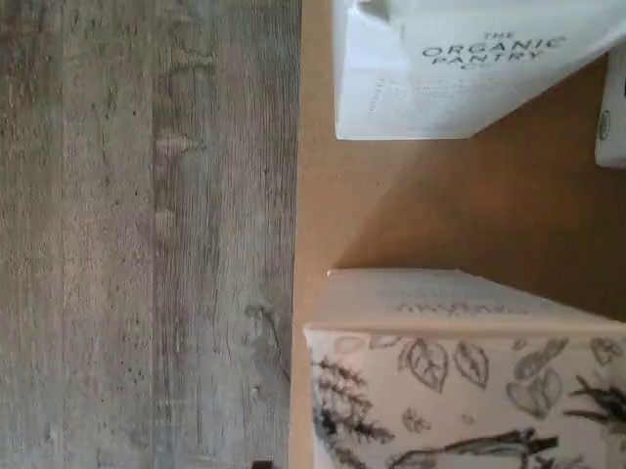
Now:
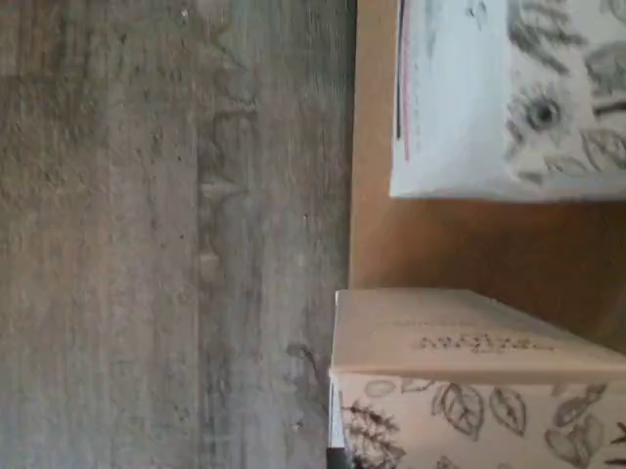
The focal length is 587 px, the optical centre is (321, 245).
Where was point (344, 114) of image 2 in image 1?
hidden
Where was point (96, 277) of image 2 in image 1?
[49, 234]
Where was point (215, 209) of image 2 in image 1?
[171, 165]
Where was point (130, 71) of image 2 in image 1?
[86, 25]
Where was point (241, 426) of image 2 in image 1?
[197, 390]
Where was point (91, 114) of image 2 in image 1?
[46, 68]
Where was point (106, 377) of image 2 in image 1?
[59, 337]
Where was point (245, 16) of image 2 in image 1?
out of view
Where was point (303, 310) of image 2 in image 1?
[262, 269]
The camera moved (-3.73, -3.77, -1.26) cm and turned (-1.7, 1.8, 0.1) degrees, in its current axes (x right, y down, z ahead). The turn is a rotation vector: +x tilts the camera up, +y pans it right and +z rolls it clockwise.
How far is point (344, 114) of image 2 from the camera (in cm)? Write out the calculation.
Match in image 1: hidden, so can't triangulate
Depth by eye ≈ 37.4 cm
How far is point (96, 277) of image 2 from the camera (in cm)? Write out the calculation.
Match in image 1: (49, 234)
Lens distortion: small
Without the rotation = (49, 234) rotated by (1.7, -1.8, -0.1) degrees = (26, 217)
Parallax in x = 26 - 96 = -70 px
Pixels from centre = 26 - 321 = -295 px
Depth = (focal length * move right - pixels from centre * move ahead) / parallax = (587 * (-3.73) - (-295) * (-1.26)) / (-70) = (-2189.51 - 371.7) / (-70) = -2561.21 / (-70) = 36.6 cm
